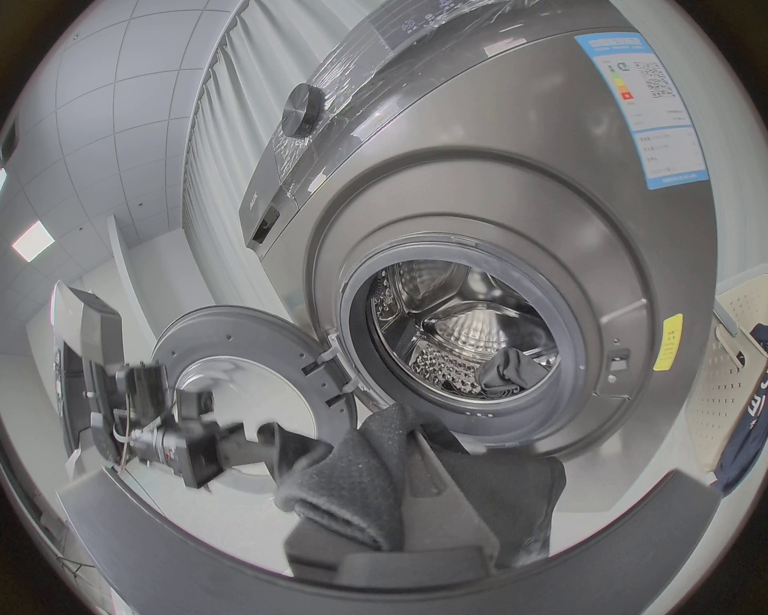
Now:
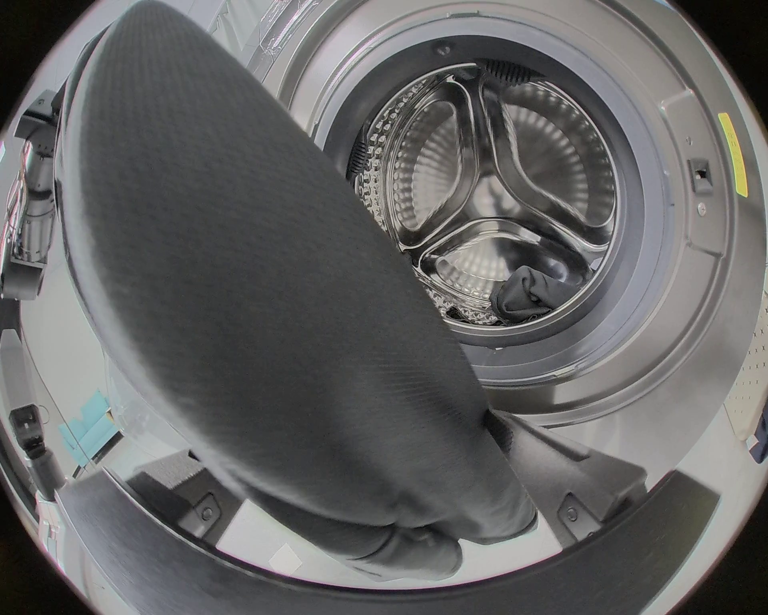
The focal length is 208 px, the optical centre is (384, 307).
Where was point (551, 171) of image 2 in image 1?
hidden
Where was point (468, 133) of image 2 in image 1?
hidden
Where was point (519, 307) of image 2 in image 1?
[495, 385]
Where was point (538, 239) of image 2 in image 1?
[518, 314]
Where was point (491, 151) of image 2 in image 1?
hidden
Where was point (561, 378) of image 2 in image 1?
[511, 446]
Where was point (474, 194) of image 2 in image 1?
[466, 279]
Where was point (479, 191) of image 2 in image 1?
[470, 277]
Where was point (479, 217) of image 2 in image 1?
[470, 296]
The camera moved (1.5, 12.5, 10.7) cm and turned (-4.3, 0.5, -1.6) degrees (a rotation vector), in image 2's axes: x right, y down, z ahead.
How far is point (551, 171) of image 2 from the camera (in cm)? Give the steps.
Match in image 1: hidden, so can't triangulate
Estimated depth ~ 26.4 cm
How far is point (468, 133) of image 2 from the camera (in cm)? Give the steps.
Match in image 1: hidden, so can't triangulate
Estimated depth ~ 30.1 cm
